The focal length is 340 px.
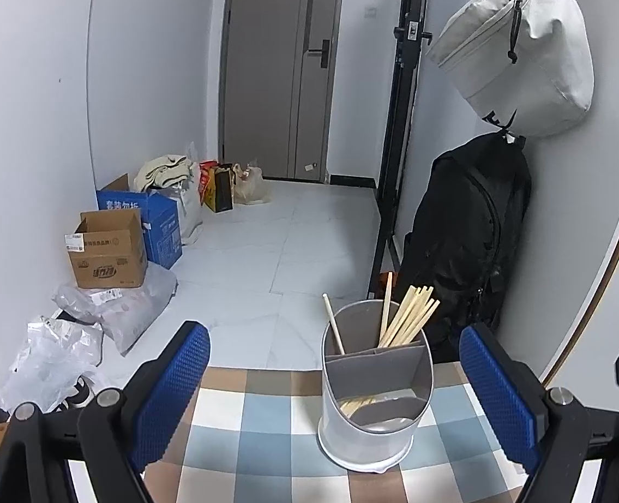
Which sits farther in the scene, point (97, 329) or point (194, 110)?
point (194, 110)

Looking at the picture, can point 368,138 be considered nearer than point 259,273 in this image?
No

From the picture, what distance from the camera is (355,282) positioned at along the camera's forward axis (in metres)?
1.416

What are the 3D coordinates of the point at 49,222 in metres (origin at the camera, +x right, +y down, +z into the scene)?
(-0.882, -0.087, 0.881)

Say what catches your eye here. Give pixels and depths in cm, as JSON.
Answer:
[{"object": "pale bag", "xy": [520, 47], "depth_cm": 28.9}, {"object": "black backpack", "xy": [465, 238], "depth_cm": 46.6}, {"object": "single stick", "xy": [334, 325], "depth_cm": 32.1}, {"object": "grey door", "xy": [285, 58], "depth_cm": 213.0}, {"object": "checked tablecloth", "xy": [280, 494], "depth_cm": 29.8}, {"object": "grey divided utensil holder", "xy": [375, 407], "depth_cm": 29.6}]

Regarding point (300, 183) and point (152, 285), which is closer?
point (152, 285)

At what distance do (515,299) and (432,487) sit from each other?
1.173 feet

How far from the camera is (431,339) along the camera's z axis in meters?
0.571

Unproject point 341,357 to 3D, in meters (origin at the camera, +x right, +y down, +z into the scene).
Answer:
(0.030, 0.101, 0.309)

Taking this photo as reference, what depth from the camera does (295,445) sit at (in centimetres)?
35.9

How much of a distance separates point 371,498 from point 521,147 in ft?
1.818

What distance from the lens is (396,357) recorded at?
322 millimetres

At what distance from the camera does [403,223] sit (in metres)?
1.471

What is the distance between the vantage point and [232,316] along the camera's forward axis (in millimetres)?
1184

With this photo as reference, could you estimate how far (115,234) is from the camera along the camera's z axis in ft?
3.142

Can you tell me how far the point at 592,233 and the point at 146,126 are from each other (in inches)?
70.30

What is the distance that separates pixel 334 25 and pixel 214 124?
1.146 meters

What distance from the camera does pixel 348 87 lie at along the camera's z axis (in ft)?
7.185
